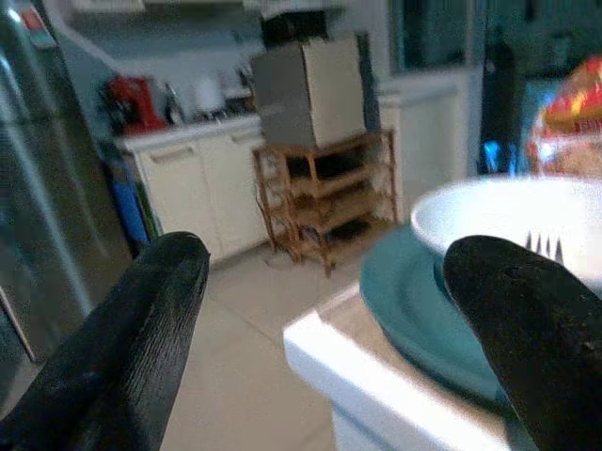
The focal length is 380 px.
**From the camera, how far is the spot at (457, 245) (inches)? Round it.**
4

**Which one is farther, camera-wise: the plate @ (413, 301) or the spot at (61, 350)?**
plate @ (413, 301)

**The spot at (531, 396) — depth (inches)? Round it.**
3

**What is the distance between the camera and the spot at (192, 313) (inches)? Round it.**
4

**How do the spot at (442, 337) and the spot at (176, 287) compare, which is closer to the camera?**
spot at (176, 287)

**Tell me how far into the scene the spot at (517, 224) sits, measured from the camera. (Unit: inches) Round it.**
12

